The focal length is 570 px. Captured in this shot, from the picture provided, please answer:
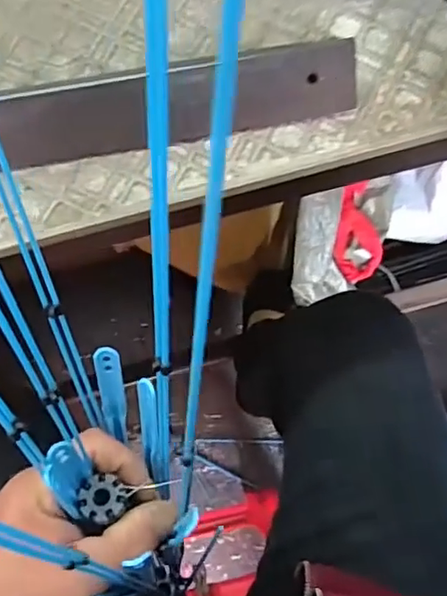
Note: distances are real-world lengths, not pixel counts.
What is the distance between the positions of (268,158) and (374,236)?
72.2 cm

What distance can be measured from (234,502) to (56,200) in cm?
82.2

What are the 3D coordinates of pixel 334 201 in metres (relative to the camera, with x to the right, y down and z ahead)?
(0.157, -0.138, 0.855)

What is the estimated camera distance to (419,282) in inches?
42.33

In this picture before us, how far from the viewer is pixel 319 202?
33.75 inches

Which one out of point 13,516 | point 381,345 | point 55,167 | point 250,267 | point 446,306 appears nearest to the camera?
point 13,516

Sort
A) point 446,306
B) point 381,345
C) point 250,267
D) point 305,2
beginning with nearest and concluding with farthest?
point 305,2
point 381,345
point 250,267
point 446,306

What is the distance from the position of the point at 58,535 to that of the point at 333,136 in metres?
0.245

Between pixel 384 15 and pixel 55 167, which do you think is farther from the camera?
pixel 384 15

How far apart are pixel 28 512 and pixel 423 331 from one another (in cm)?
100.2

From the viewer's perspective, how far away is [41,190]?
28.9cm

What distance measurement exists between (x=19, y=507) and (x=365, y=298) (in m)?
0.360

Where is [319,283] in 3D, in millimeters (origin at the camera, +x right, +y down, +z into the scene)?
(146, -21, 914)

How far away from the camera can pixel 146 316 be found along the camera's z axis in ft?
3.521

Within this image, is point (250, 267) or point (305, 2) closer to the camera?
point (305, 2)

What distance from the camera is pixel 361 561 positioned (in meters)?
0.397

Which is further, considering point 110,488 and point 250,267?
point 250,267

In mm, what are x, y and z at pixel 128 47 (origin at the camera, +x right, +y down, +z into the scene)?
(-55, -141, 325)

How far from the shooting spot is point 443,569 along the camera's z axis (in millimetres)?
417

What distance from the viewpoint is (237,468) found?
3.341 ft

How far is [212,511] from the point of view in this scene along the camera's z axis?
991 millimetres

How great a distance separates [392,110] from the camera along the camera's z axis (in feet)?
1.086
